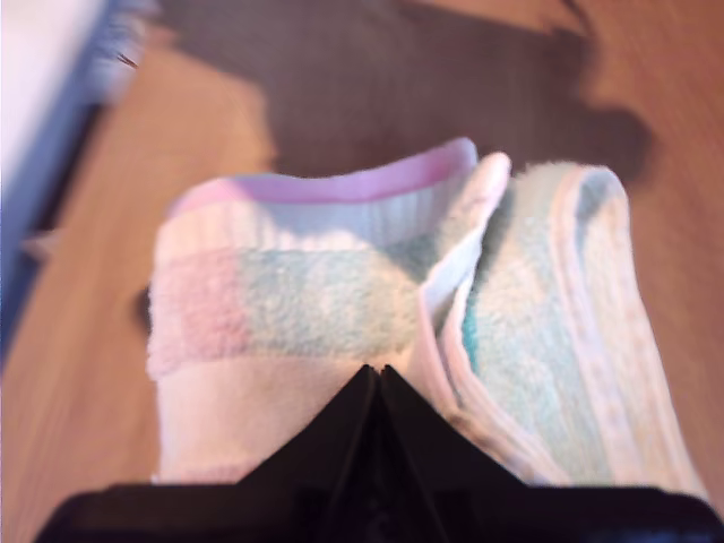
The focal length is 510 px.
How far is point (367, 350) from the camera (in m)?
0.131
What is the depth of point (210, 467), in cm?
11.5
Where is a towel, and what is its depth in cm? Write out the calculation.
Location: (292, 282)
Edges: (150, 306), (645, 318)
Span in the image = √((645 - 150)² + (318 - 306)²) = 495 px
Real span ≈ 12.7 cm
Depth = focal length · real span / span in the image = 510 · 12.7 / 495 = 13.1 cm
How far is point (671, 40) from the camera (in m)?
0.178
